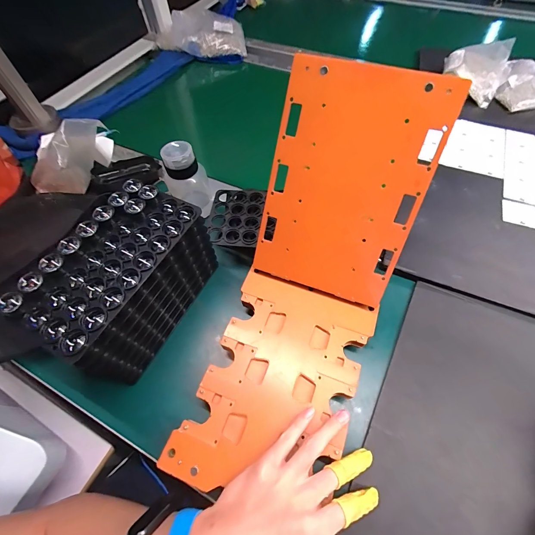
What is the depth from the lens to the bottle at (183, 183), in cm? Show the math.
Edges: (172, 141), (203, 217)
Physical span across the line of sight ≈ 12.4 cm
Apparent span = √((203 − 172)² + (217 − 141)²) = 82 px
Focal length ≈ 280 px
Depth = focal length × physical span / apparent span = 280 × 12.4 / 82 = 42.3 cm
